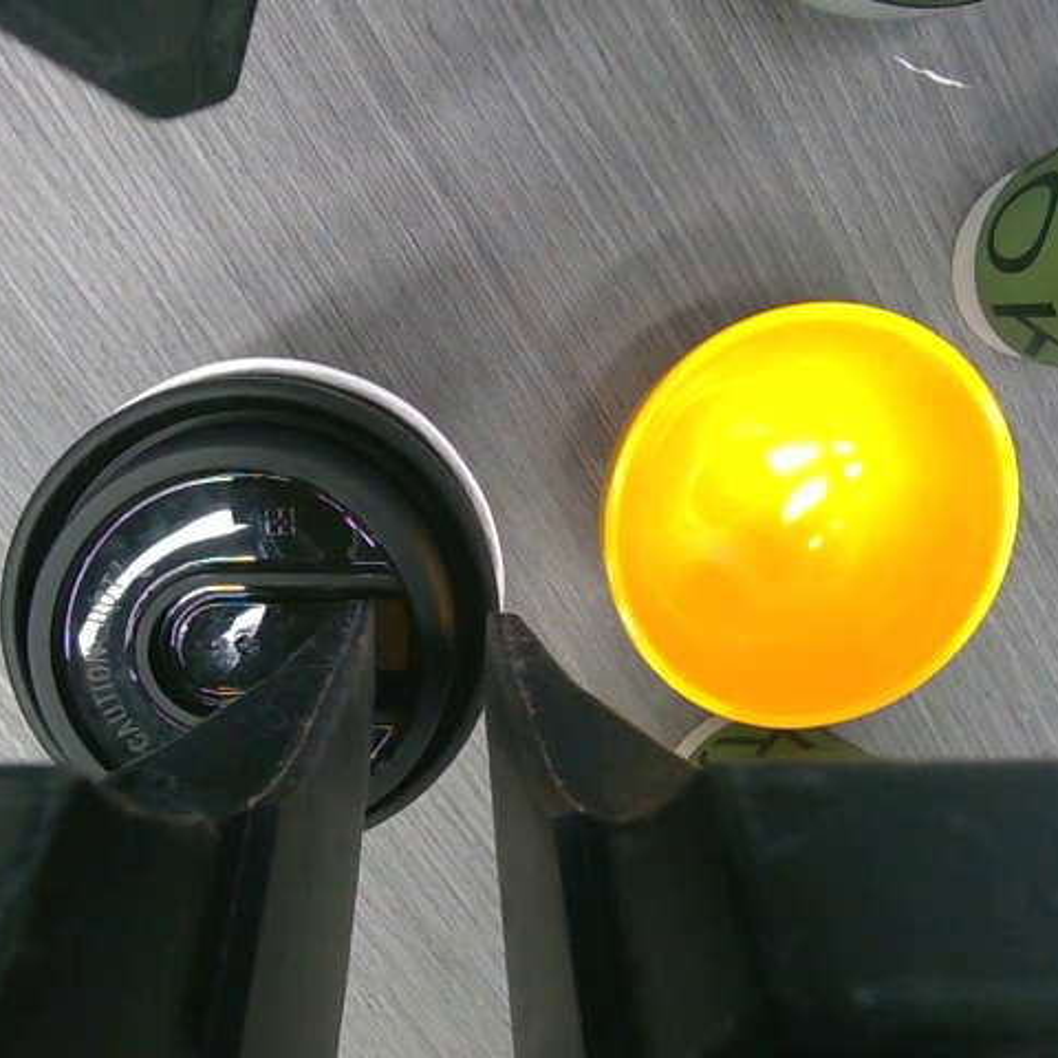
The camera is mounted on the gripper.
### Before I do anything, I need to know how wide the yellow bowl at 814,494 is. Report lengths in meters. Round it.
About 0.11 m

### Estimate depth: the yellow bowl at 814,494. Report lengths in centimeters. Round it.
About 26 cm

